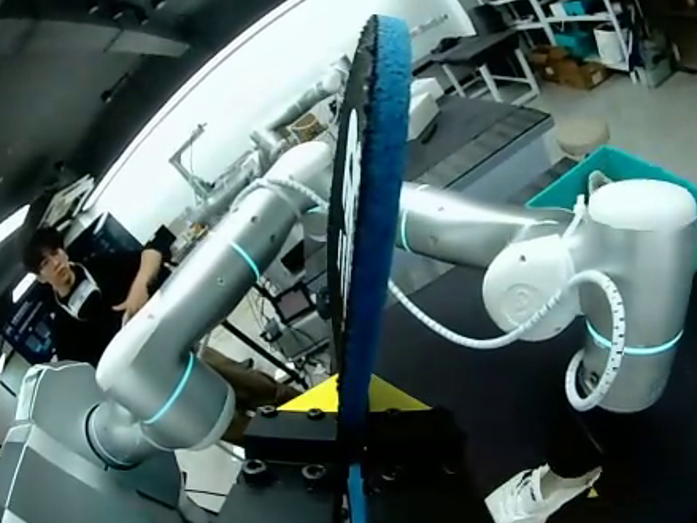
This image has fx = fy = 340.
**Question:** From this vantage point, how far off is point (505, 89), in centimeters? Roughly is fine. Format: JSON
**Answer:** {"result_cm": 340}

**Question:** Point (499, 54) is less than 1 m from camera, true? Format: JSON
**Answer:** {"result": false}

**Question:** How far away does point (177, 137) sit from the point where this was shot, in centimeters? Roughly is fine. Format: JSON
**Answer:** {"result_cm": 413}

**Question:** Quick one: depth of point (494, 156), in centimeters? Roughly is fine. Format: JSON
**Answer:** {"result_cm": 121}

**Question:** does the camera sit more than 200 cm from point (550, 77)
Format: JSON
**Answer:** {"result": true}

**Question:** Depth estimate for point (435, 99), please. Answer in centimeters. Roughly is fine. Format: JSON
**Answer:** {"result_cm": 214}

